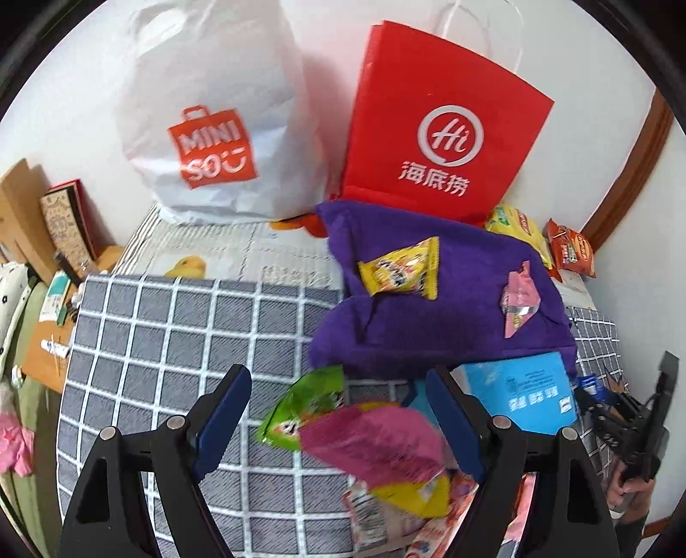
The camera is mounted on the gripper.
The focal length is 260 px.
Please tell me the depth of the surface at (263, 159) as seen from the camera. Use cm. 24 cm or so.
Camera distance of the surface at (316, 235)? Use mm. Estimated at 327 mm.
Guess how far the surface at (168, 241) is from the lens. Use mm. About 282 mm.
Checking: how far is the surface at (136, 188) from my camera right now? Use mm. Around 379 mm.
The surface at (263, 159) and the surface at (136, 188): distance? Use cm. Estimated: 37 cm.
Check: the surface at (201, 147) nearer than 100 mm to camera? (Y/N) N
